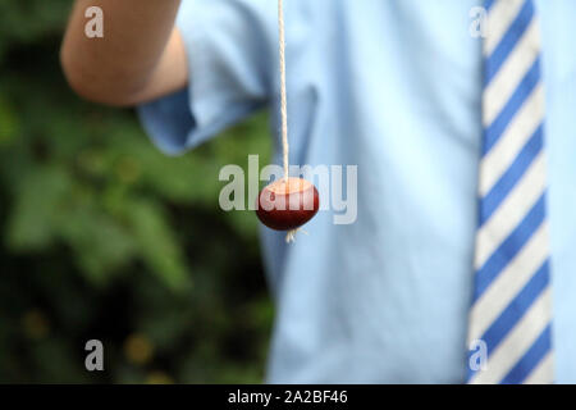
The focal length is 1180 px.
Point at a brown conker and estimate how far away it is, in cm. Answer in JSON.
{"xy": [287, 204], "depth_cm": 58.4}
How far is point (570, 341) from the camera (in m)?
0.703
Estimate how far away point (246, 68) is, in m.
0.759
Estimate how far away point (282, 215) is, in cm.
58.5
